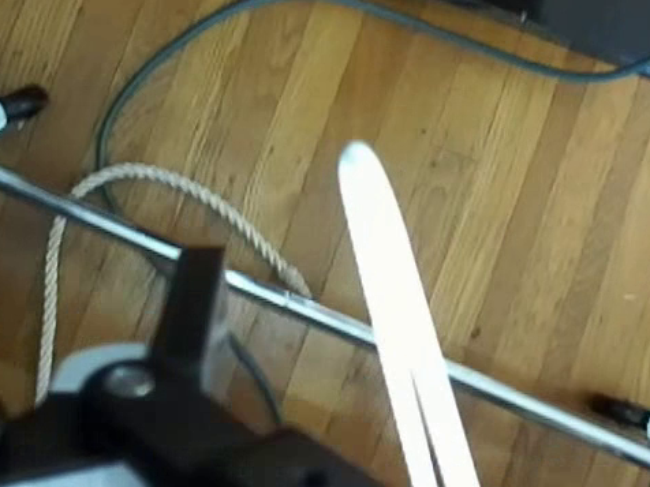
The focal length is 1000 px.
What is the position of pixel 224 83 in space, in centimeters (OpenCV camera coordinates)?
(-9.6, -15.2, 94.3)

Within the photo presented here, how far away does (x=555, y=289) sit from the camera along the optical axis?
989 mm

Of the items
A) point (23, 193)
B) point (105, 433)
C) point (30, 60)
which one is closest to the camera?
point (105, 433)

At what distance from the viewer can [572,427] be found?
34.82 inches

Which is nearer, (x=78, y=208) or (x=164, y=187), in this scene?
(x=78, y=208)

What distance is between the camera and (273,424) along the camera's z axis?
0.960 m

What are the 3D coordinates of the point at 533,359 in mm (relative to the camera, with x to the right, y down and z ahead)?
(202, 112, 987)

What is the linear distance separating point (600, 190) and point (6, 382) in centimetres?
59.8

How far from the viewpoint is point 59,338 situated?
0.932 meters

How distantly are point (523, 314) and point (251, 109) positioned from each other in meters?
0.330

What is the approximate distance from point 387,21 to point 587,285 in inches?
12.84

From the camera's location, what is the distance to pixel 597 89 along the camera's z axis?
0.994 meters

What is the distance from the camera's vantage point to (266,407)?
958 millimetres

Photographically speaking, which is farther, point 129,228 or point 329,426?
point 329,426

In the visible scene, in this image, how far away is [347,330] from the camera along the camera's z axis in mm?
869

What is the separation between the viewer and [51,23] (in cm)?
92.0

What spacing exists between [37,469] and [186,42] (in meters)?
0.855

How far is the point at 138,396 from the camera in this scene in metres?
0.113

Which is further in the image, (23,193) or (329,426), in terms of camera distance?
(329,426)

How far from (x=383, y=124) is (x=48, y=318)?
36.2 cm

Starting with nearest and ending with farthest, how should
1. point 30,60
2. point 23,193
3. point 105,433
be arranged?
point 105,433
point 23,193
point 30,60

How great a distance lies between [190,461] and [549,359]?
926mm

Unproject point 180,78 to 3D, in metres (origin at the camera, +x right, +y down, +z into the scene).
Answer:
(-0.137, -0.157, 0.939)
